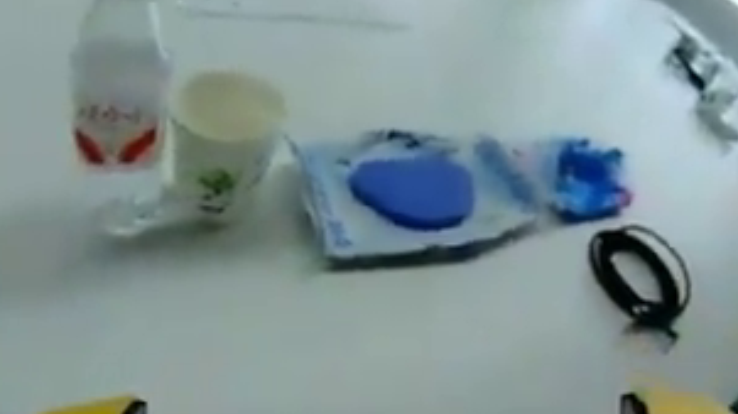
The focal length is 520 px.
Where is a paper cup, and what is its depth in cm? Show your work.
Position in the image: (226, 118)
Endpoints: (228, 72), (228, 219)
Size in the image = 219 - 72 = 147 px
True size ≈ 9.4 cm
Depth = focal length · true size / size in the image = 520 · 9.4 / 147 = 33.3 cm
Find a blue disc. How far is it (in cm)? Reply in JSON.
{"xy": [422, 192], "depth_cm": 40.9}
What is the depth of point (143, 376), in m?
0.244
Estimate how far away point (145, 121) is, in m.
0.247
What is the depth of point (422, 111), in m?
0.516
